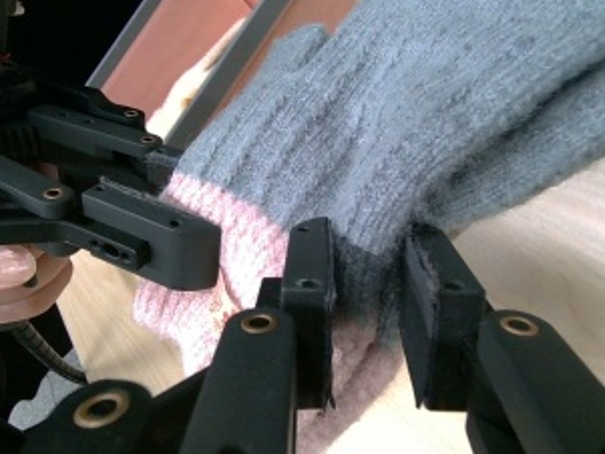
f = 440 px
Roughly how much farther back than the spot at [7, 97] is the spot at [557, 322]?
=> 24 millimetres
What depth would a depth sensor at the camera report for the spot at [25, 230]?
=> 128 millimetres
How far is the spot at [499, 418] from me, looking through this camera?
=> 64 millimetres
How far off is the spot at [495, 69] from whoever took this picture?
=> 85 millimetres
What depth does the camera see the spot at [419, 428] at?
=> 201 millimetres
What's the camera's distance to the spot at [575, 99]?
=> 78 millimetres
